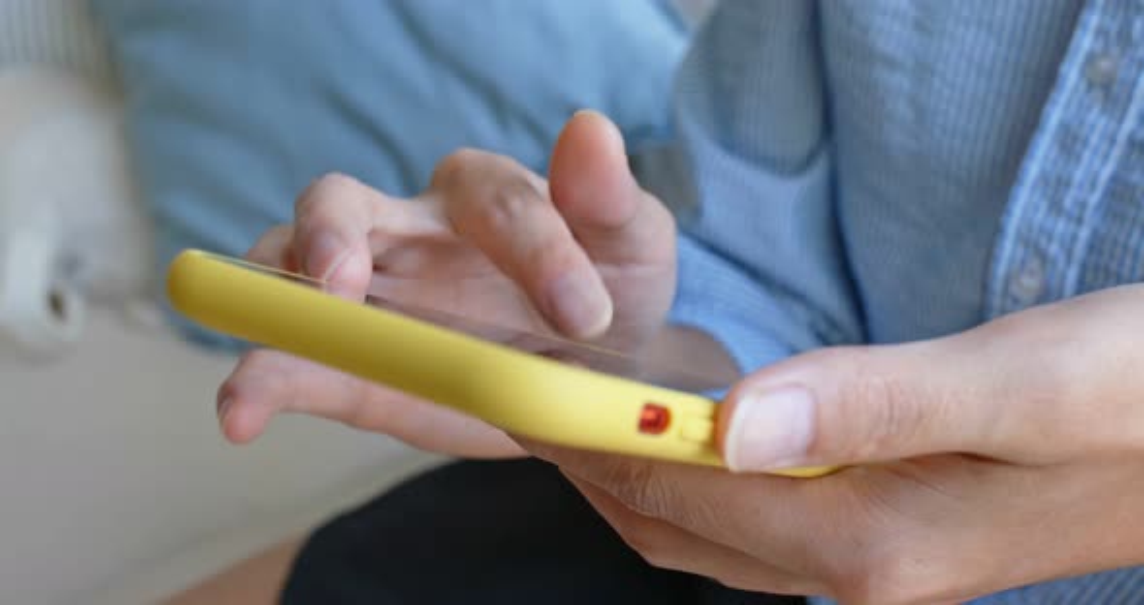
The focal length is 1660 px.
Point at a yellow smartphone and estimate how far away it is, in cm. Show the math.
Location: (446, 361)
Opposite edges: (167, 280), (825, 472)
Size in the image = sqrt((825 - 167)^2 + (472 - 280)^2) = 685 px
Actual size: about 12.5 cm
Distance from the camera = focal length * actual size / size in the image = 1660 * 12.5 / 685 = 30.3 cm
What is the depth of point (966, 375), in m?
0.348
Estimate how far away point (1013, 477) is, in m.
0.385
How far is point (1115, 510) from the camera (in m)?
0.409
